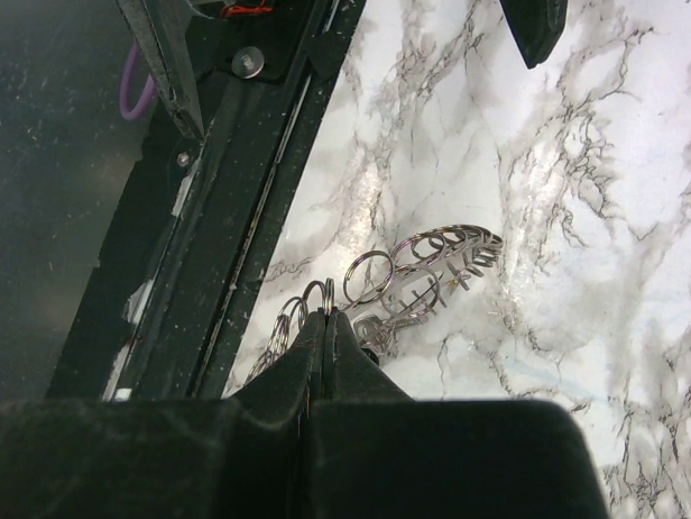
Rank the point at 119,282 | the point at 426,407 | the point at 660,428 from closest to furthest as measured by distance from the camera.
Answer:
1. the point at 426,407
2. the point at 660,428
3. the point at 119,282

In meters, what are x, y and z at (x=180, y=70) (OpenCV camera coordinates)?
(-0.038, -0.043, 0.101)

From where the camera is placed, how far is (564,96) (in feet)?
1.07

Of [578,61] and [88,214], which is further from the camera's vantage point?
[88,214]

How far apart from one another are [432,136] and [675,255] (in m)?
0.19

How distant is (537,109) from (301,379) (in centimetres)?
31.4

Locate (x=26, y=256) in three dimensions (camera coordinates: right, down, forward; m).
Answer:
(-0.293, -0.003, 0.401)

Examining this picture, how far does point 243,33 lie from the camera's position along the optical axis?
1.282 ft

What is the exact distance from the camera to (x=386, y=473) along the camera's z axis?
3.1 cm

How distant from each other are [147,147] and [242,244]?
13.0 centimetres

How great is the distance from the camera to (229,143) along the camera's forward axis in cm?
38.0

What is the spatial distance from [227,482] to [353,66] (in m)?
0.38

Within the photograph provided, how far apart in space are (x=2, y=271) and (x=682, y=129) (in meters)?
0.57

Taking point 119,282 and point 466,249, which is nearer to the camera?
point 466,249

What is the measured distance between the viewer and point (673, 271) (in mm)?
289

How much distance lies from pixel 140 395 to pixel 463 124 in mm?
336

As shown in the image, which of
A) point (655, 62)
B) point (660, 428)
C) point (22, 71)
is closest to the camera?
point (660, 428)

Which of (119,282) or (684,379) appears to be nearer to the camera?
(684,379)

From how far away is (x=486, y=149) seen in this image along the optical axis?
0.33 metres

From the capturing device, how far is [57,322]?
38.2 cm

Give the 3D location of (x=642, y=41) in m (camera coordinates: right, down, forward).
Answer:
(0.218, -0.160, 0.320)

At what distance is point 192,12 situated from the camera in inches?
16.14

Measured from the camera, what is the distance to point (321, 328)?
12.8cm
